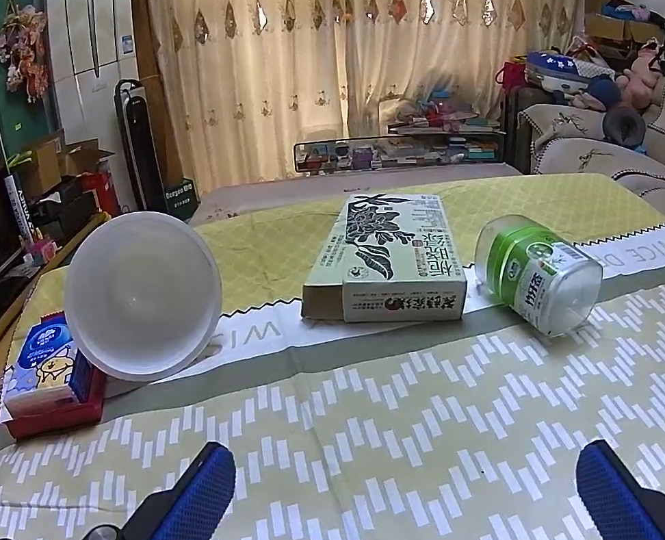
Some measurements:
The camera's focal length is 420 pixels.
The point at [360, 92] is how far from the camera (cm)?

It's about 266.1 cm away.

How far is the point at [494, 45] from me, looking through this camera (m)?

The camera is 2.372 m from the point at [494, 45].

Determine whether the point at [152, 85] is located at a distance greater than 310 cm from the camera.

no

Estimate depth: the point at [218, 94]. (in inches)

97.9 in or so.

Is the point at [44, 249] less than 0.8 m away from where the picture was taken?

no

